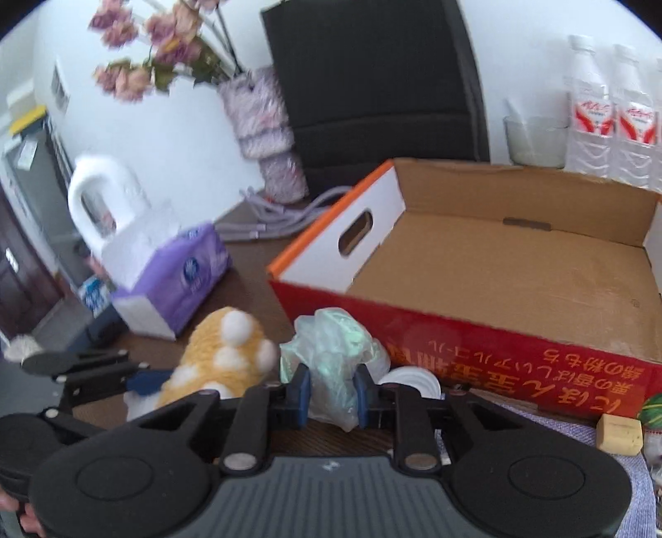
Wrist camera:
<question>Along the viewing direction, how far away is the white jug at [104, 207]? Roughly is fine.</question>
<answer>Somewhere near 34 centimeters.</answer>
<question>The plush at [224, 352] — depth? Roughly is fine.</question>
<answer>Approximately 16 centimeters.</answer>
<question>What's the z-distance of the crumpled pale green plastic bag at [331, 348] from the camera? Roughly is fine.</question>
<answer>Around 13 centimeters.</answer>
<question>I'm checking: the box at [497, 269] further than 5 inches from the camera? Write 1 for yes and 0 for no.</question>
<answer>1</answer>
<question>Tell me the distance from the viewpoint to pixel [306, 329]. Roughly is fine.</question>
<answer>About 14 centimeters from the camera.</answer>
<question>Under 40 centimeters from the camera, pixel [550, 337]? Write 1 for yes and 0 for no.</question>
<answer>1</answer>
